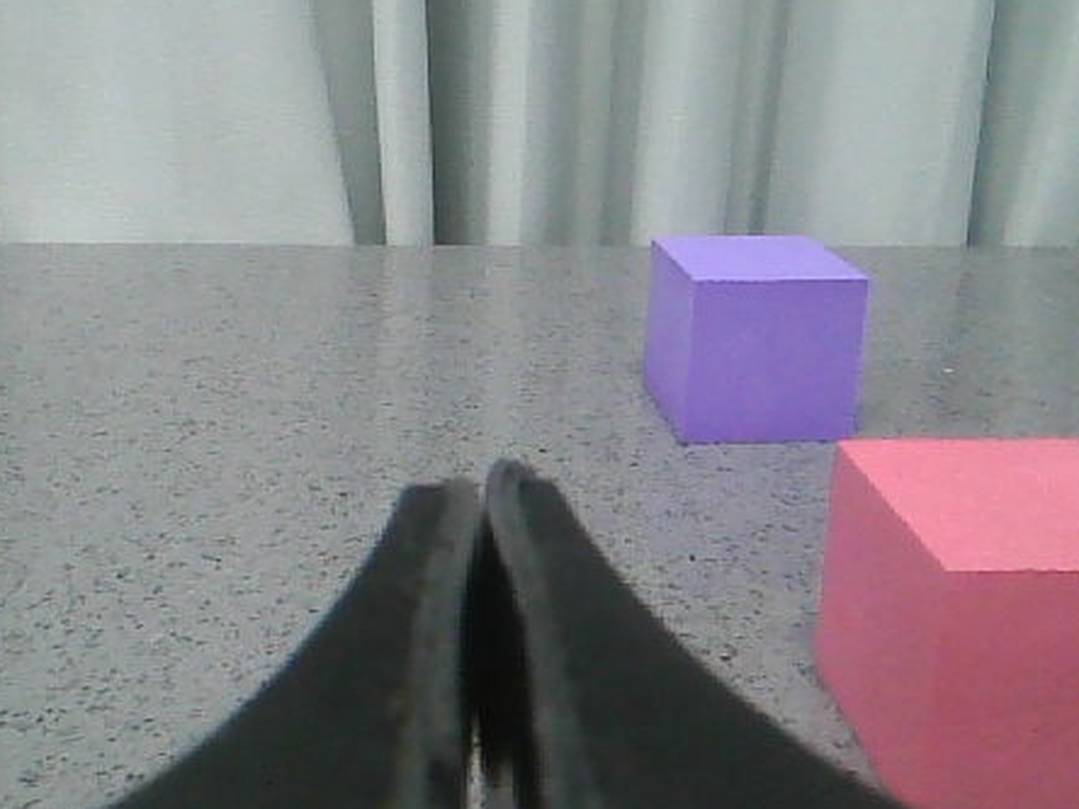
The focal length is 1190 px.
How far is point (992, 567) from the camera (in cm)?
22.3
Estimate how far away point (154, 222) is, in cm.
66.0
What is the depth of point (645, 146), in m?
0.679
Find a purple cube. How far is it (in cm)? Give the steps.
Location: (752, 314)
Edges: (647, 338), (861, 338)
Apparent size = 861 - 647 = 214 px
Real size ~ 7.9 cm
Depth = focal length * real size / apparent size = 1190 * 7.9 / 214 = 43.9 cm
